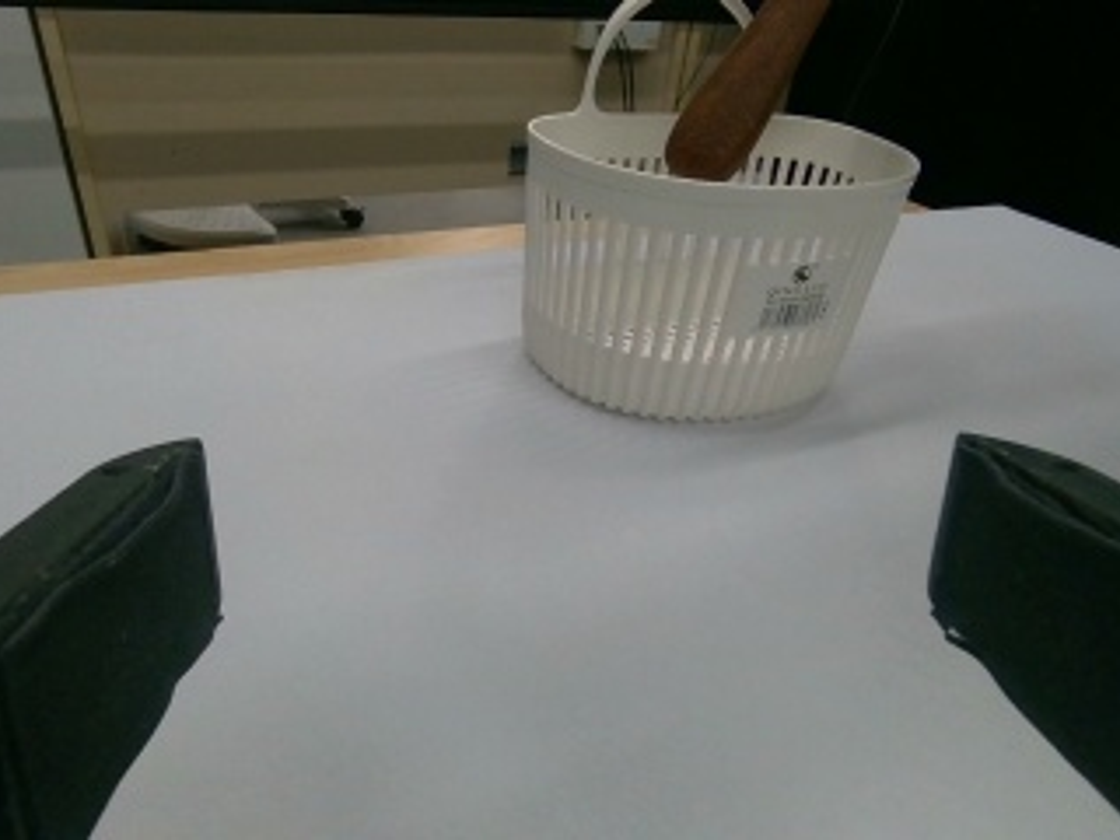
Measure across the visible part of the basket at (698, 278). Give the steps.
Actual size ≈ 15.0 cm
Opposite edges: (530, 152), (849, 334)
Size in the image = √((849 − 530)² + (334 − 152)²) = 367 px
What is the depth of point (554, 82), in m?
1.506
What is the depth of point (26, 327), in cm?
35.5
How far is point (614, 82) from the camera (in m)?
1.538
